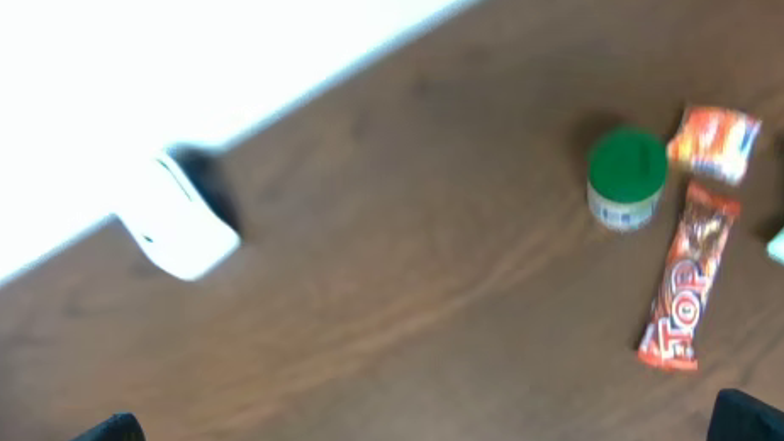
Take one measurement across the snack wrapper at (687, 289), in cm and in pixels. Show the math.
Real span ≈ 17.3 cm
Edges: (664, 367), (717, 195)
Span in the image = √((717 − 664)² + (367 − 195)²) = 180 px
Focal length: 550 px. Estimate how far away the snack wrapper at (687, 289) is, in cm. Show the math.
Distance = focal length × real span / span in the image = 550 × 17.3 / 180 = 52.9 cm
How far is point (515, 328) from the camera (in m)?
0.544
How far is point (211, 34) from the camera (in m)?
0.588
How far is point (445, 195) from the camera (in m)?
0.614
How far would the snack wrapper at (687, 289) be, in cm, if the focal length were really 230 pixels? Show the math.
Distance = focal length × real span / span in the image = 230 × 17.3 / 180 = 22.1 cm
